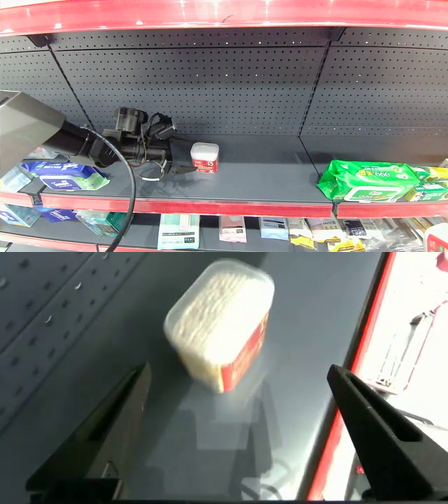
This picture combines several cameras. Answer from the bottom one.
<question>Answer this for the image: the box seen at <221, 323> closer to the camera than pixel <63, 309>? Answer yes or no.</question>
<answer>Yes</answer>
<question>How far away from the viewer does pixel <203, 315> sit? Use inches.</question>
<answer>6.8 in</answer>
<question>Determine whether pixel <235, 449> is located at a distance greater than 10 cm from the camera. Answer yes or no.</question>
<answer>Yes</answer>
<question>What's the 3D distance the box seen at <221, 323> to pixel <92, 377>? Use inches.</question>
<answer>7.4 in</answer>
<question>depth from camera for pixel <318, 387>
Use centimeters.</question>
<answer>22.8 cm</answer>
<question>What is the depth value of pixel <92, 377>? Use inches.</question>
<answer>10.8 in</answer>
